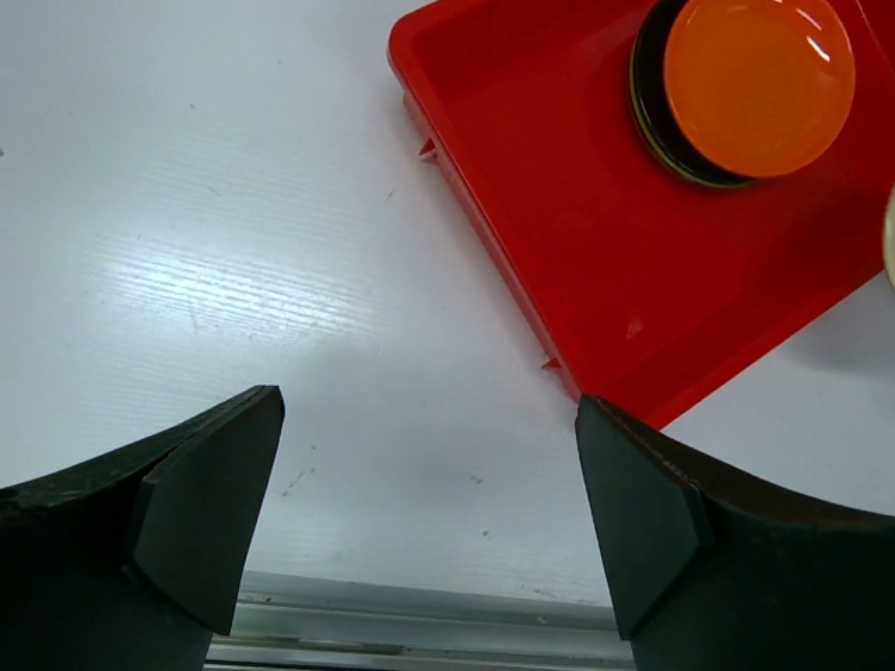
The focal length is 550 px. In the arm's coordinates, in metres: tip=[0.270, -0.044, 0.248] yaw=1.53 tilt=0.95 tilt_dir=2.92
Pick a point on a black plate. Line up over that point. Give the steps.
Black plate: at (653, 118)
Where the gripper would land: (360, 379)
Gap right in the image ≈ 0.204 m
Gap up in the image ≈ 0.187 m
Image right, in the arm's axes = (cos(yaw), sin(yaw)) = (cos(1.53), sin(1.53)) = (0.041, 0.999)
Image up, in the arm's axes = (-sin(yaw), cos(yaw)) = (-0.999, 0.041)
Move = gap right × image right + gap up × image up = 0.204 × (0.041, 0.999) + 0.187 × (-0.999, 0.041) = (-0.178, 0.211) m
Goal = tip + move = (0.270, -0.044) + (-0.178, 0.211) = (0.092, 0.167) m
Distance to move = √((-0.178)² + 0.211²) = 0.276 m
Already lined up (within 0.02 m)? 0.276 ≥ 0.02, so no
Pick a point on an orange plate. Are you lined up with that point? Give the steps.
Orange plate: at (760, 70)
Where the gripper would land: (360, 379)
Gap right in the image ≈ 0.290 m
Gap up in the image ≈ 0.231 m
Image right, in the arm's axes = (cos(yaw), sin(yaw)) = (cos(1.53), sin(1.53)) = (0.041, 0.999)
Image up, in the arm's axes = (-sin(yaw), cos(yaw)) = (-0.999, 0.041)
Move = gap right × image right + gap up × image up = 0.290 × (0.041, 0.999) + 0.231 × (-0.999, 0.041) = (-0.219, 0.299) m
Goal = tip + move = (0.270, -0.044) + (-0.219, 0.299) = (0.051, 0.255) m
Distance to move = √((-0.219)² + 0.299²) = 0.371 m
Lined up (within 0.02 m)? 0.371 ≥ 0.02, so no
